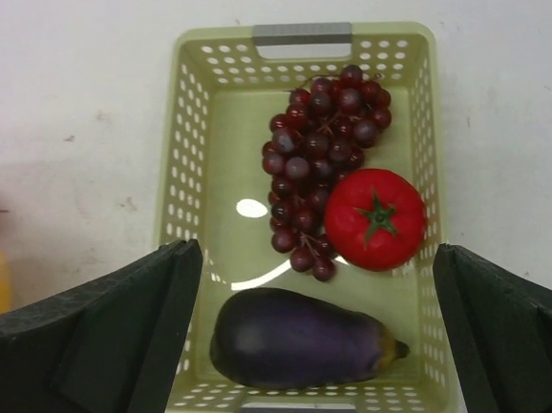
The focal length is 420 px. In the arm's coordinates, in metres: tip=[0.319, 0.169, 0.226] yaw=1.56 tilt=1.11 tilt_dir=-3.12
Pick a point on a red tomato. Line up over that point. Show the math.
Red tomato: at (375, 219)
Going straight down, the gripper lands at: (336, 279)
Offset right in the image: about 0.032 m
Offset up in the image: about 0.040 m
Image right, in the arm's axes = (cos(yaw), sin(yaw)) = (cos(1.56), sin(1.56)) = (0.011, 1.000)
Image up, in the arm's axes = (-sin(yaw), cos(yaw)) = (-1.000, 0.011)
Move = offset right * image right + offset up * image up = 0.032 * (0.011, 1.000) + 0.040 * (-1.000, 0.011) = (-0.040, 0.032) m
Target = tip + move = (0.319, 0.169) + (-0.040, 0.032) = (0.279, 0.201) m
Length of the move = sqrt((-0.040)^2 + 0.032^2) = 0.051 m
Lined up before the move (within 0.02 m)? 0.051 >= 0.02, so no
